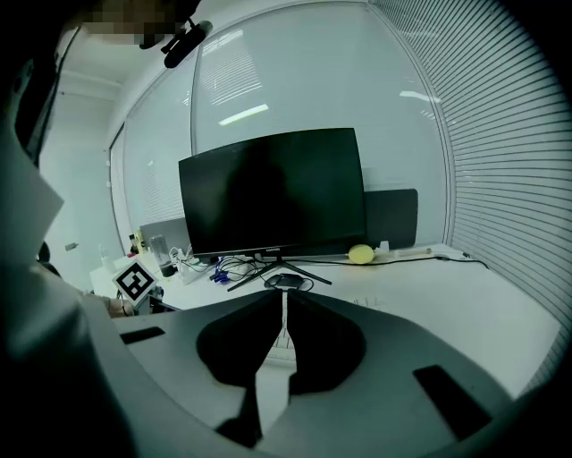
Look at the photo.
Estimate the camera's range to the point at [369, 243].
approximately 49.0 cm

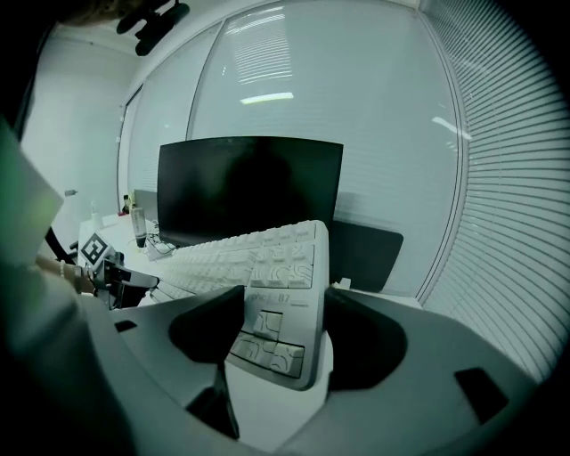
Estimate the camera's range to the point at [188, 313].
approximately 4.4 cm

